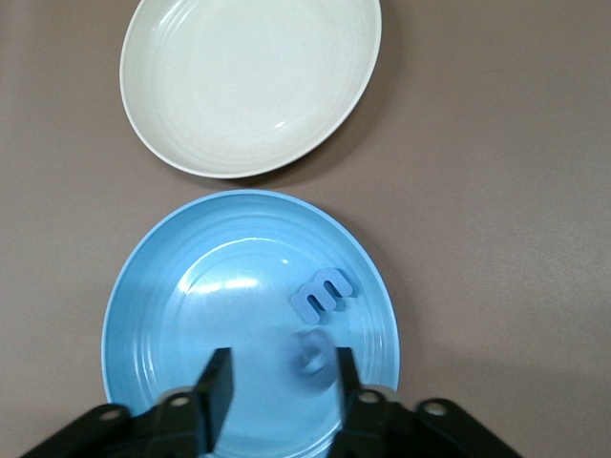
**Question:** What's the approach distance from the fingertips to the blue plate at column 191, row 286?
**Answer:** 97 mm

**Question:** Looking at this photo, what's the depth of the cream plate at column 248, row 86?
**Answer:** 274 mm

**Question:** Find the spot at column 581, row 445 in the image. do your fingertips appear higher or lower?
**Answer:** higher

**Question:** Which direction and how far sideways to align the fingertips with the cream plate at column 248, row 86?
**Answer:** left 32 mm

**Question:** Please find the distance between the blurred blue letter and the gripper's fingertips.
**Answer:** 71 mm

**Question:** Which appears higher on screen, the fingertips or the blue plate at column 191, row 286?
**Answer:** the blue plate at column 191, row 286

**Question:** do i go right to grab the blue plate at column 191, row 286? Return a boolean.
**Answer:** false

